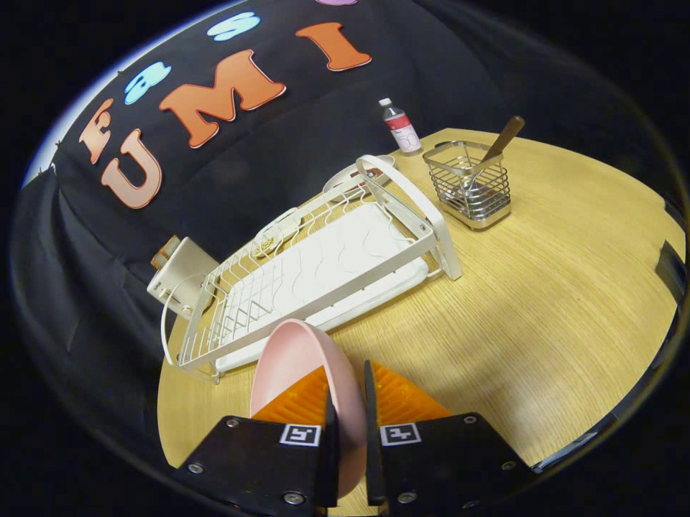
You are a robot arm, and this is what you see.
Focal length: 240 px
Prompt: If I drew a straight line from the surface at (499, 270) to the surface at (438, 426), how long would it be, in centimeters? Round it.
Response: Around 19 cm, point to point.

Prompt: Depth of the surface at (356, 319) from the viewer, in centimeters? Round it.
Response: Looks like 25 cm.

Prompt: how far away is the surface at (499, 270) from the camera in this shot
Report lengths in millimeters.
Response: Somewhere near 200 mm.

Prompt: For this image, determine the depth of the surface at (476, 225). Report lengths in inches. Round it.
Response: Close to 10 in.

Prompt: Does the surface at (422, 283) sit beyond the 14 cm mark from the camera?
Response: Yes

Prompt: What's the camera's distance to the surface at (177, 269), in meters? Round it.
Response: I'd say 0.43 m.

